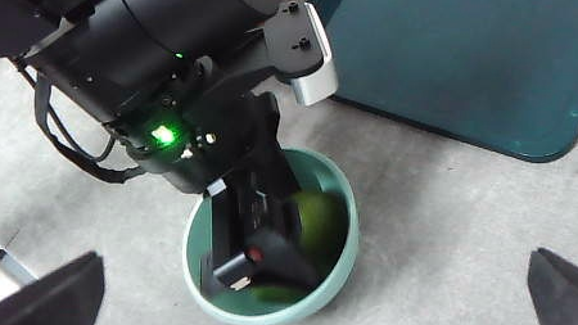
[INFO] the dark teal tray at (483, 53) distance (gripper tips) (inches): 14
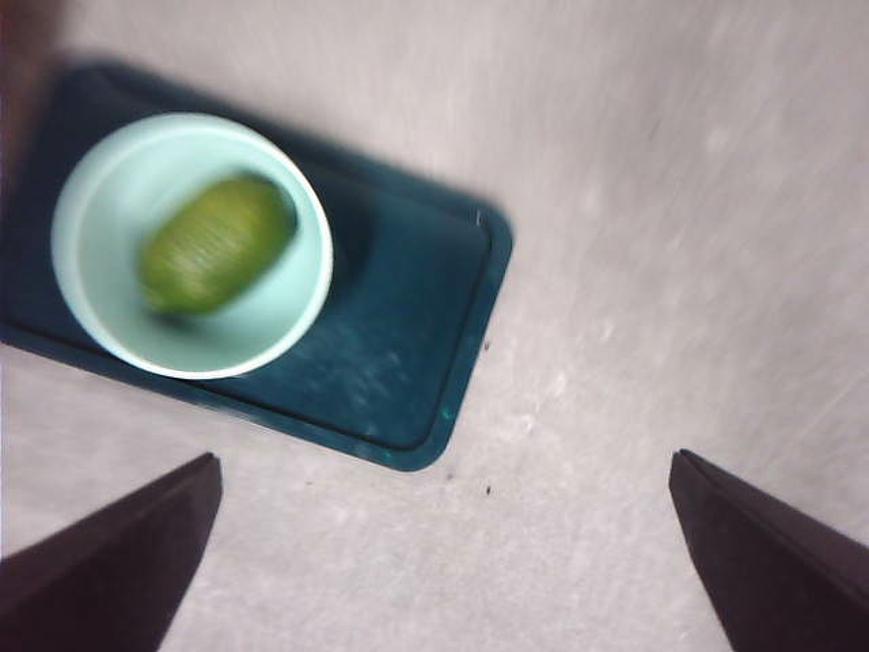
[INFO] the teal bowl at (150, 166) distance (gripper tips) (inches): 10
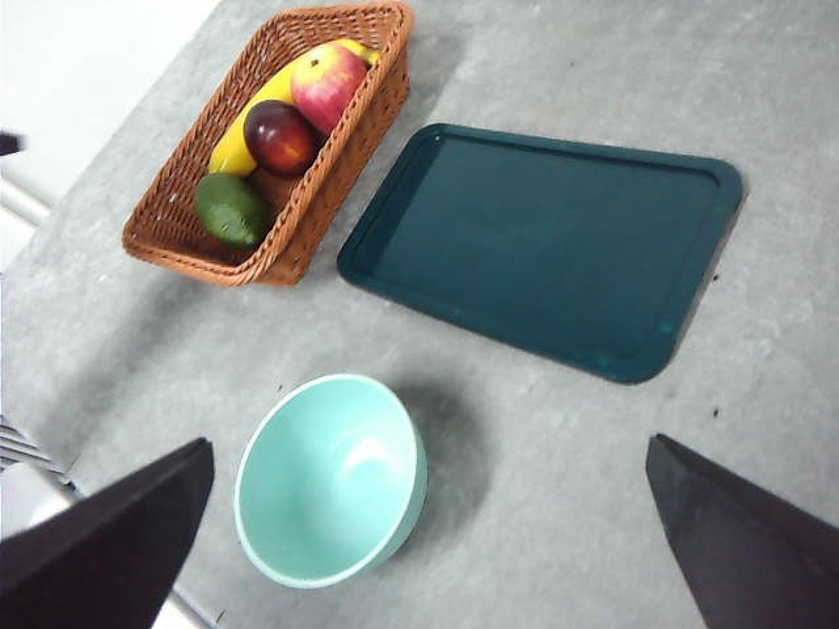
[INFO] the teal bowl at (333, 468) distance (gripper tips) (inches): 11
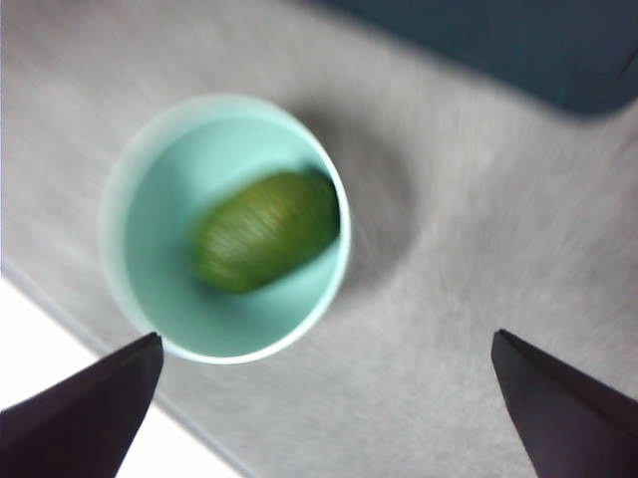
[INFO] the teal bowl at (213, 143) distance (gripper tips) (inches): 6
